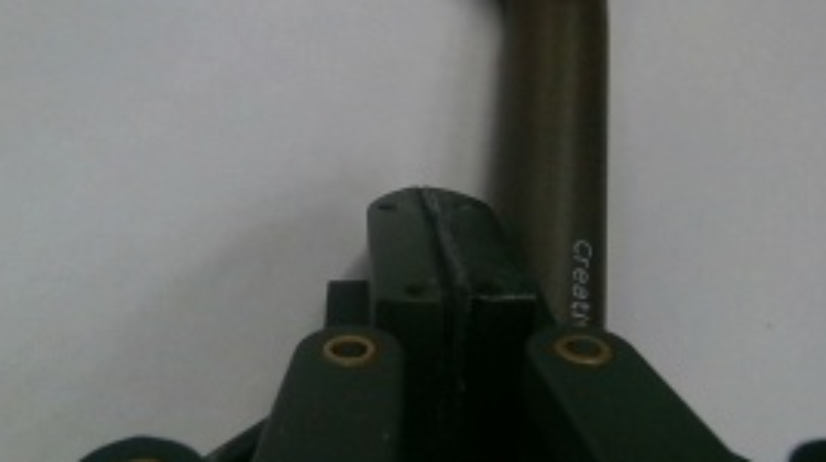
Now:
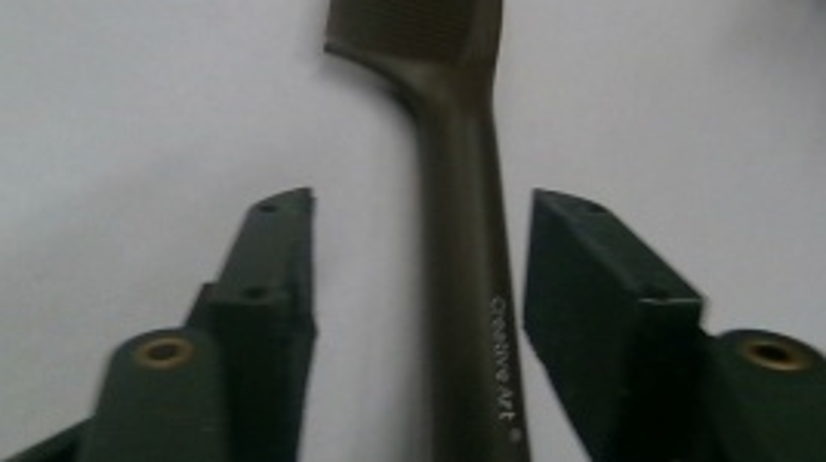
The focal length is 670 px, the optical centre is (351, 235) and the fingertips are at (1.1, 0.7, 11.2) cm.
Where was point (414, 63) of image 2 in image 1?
out of view
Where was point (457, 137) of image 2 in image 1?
[551, 27]
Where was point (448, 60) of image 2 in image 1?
out of view
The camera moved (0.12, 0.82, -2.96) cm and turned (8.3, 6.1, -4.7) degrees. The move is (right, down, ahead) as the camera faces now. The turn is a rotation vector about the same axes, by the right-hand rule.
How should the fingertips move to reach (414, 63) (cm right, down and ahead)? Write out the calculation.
Same point in image 1: out of view, so can't triangulate
Estimated depth: about 16.7 cm
Right of the camera = (x - centre x) * depth / focal length = (414 - 351) * 16.7 / 670 = 1.6 cm
Down from the camera = (y - centre y) * depth / focal length = (63 - 235) * 16.7 / 670 = -4.3 cm
Offset = (right, down, depth) - fingertips = (1.6, -4.3, 16.7) - (1.1, 0.7, 11.2) = (0.5, -5.0, 5.5) cm
Would the fingertips close on that exact spot? no
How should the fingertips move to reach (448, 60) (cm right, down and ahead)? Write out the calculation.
Same point in image 1: out of view, so can't triangulate
Estimated depth: about 17.1 cm
Right of the camera = (x - centre x) * depth / focal length = (448 - 351) * 17.1 / 670 = 2.5 cm
Down from the camera = (y - centre y) * depth / focal length = (60 - 235) * 17.1 / 670 = -4.5 cm
Offset = (right, down, depth) - fingertips = (2.5, -4.5, 17.1) - (1.1, 0.7, 11.2) = (1.4, -5.2, 5.9) cm
Would the fingertips close on that exact spot? no
